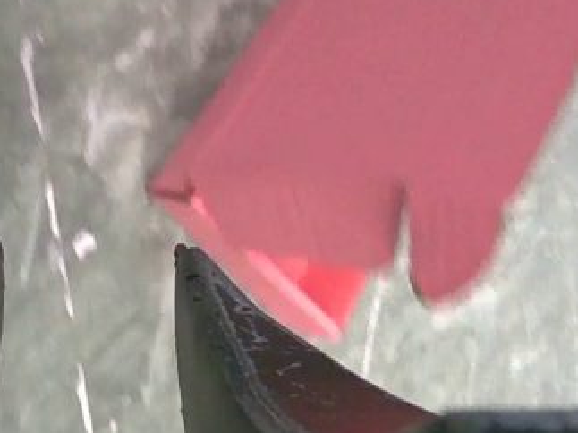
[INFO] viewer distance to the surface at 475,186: 15.5 centimetres
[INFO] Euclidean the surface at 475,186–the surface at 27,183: 12.2 centimetres
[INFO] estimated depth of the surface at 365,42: 20.9 centimetres
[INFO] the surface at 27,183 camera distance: 21.2 centimetres
